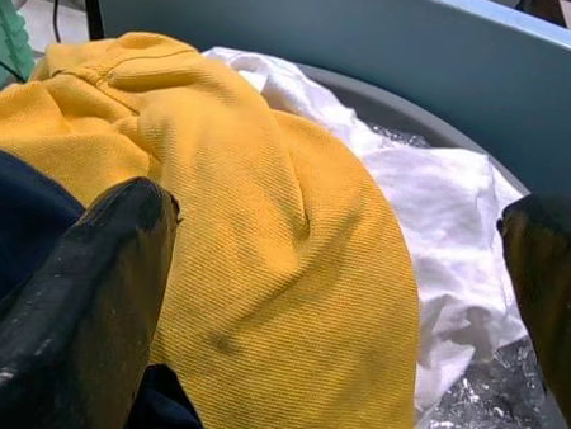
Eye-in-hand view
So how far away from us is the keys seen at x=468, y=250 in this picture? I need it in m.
Not in this picture.

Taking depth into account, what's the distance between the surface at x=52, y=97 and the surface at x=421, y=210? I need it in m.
0.150 m.

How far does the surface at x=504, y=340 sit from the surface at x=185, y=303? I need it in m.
0.122 m.

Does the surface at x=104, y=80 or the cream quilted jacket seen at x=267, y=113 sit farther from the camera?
Not in frame.

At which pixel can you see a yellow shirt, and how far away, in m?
x=274, y=232, 0.146 m

